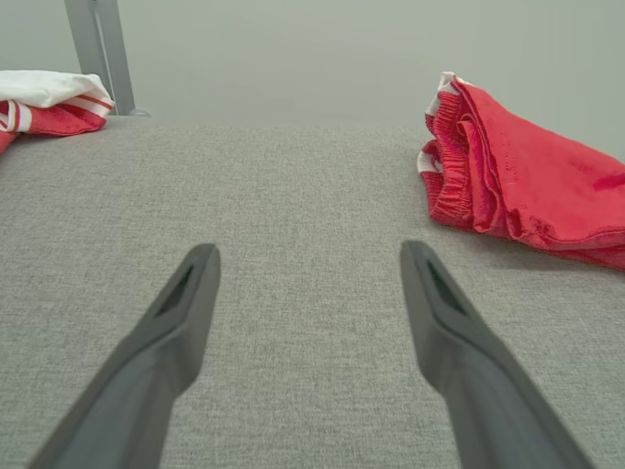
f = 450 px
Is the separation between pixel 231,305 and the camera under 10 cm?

No

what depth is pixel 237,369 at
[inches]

7.8 in

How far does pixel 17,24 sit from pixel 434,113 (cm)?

65.9 cm

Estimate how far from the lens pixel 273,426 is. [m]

0.182 m

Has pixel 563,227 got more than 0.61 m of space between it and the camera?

No

